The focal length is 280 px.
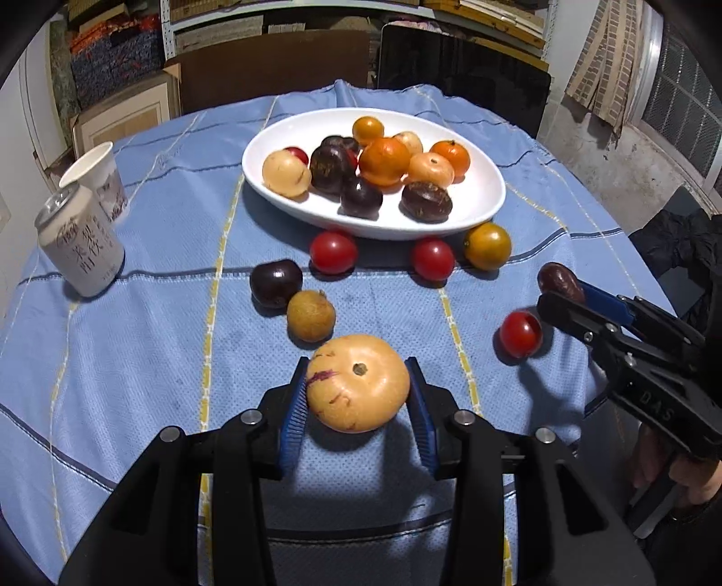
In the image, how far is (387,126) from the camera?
0.311 metres

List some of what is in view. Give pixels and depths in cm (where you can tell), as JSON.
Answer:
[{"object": "drink can", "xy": [80, 248]}, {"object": "dark plum", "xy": [275, 283], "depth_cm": 15.4}, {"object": "white oval plate", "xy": [485, 203]}, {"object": "tan round fruit", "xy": [359, 389], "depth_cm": 9.3}, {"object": "dark panel", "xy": [460, 72], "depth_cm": 168.3}, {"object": "paper cup", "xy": [97, 178]}]

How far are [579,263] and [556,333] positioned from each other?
11.6cm

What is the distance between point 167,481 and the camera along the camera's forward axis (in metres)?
0.045

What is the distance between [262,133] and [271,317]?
208 millimetres

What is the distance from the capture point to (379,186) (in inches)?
9.35

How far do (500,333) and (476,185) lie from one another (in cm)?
17.4

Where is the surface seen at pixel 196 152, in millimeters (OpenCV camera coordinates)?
(-221, -200, 297)

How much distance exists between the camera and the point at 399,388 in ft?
0.322

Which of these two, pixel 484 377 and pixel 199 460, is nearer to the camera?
pixel 199 460

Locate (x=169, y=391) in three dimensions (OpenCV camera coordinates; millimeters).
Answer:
(-113, 57, 133)

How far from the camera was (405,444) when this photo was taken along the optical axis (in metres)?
0.131

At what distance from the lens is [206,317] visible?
0.535ft

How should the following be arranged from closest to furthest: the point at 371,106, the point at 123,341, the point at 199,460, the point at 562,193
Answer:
1. the point at 199,460
2. the point at 123,341
3. the point at 562,193
4. the point at 371,106

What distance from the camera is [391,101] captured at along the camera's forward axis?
1.425ft

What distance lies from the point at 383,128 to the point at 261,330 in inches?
10.11

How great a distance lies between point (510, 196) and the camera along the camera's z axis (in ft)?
0.895

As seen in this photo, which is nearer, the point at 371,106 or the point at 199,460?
the point at 199,460
